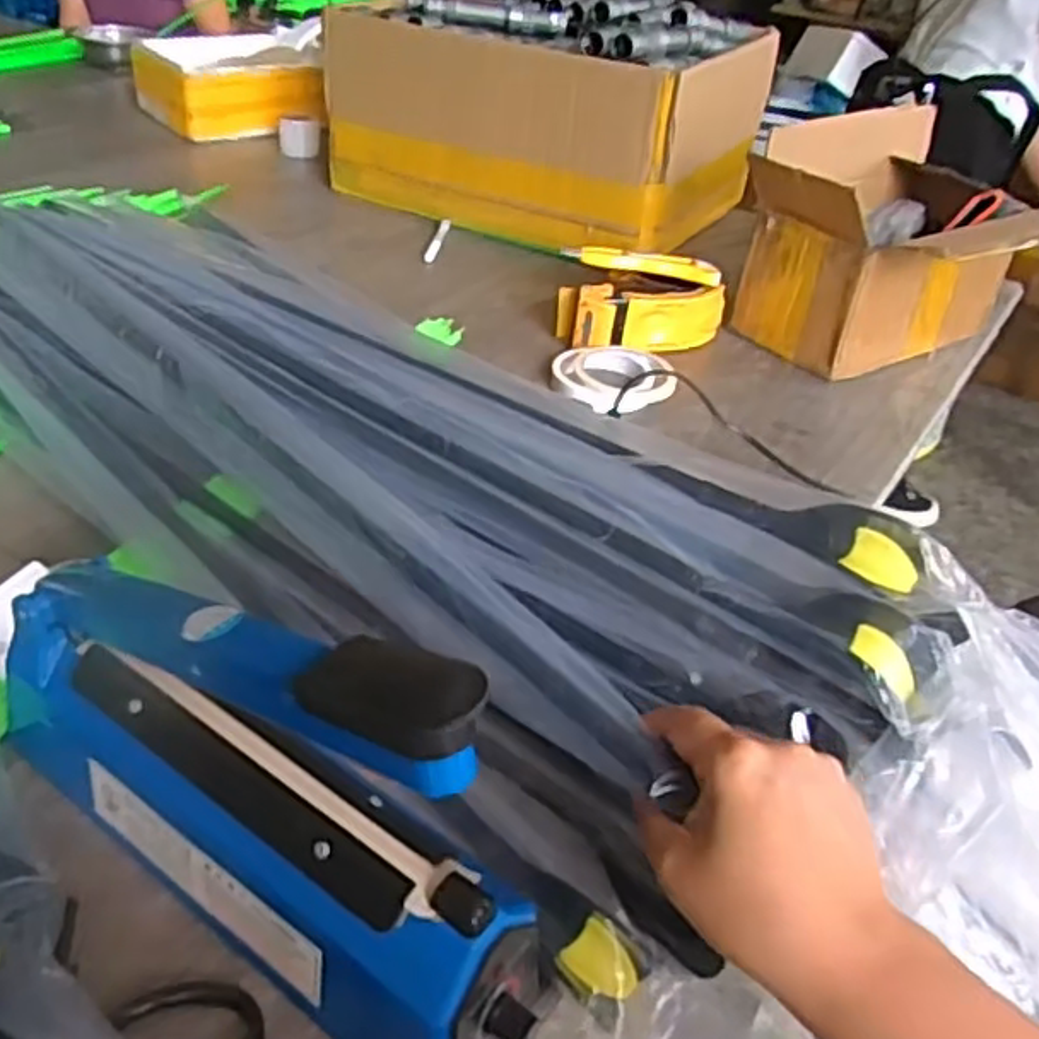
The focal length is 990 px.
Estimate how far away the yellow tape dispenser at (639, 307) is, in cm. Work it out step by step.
Edge pixels: (556, 296), (724, 311)
True size ≈ 16.8 cm
Size in pixels = sqrt((724 - 556)^2 + (311 - 296)^2) = 169 px
Depth = focal length * true size / size in pixels = 990 * 16.8 / 169 = 98.4 cm
